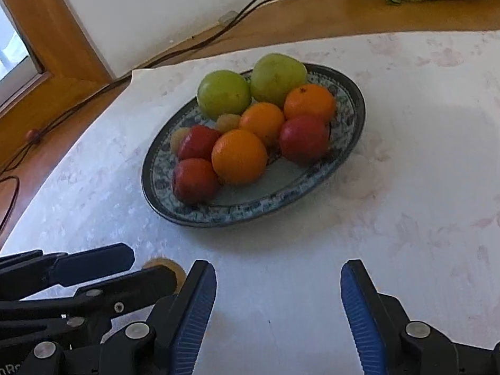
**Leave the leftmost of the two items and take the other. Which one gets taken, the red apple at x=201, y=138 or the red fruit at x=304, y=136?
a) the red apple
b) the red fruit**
b) the red fruit

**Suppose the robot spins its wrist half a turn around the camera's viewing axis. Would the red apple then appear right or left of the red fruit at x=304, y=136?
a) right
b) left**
a) right

